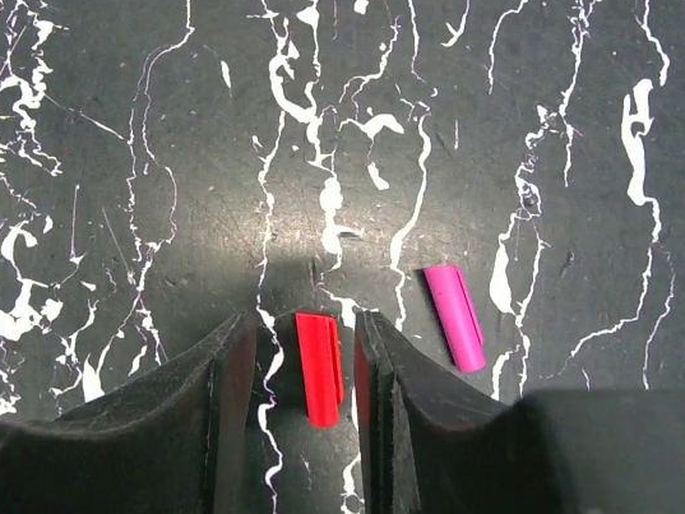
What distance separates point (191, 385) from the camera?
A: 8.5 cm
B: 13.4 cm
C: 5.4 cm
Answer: A: 8.5 cm
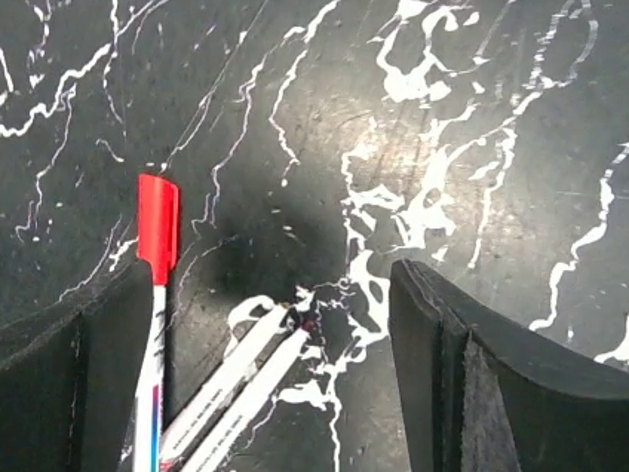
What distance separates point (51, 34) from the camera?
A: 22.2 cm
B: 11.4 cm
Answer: A: 22.2 cm
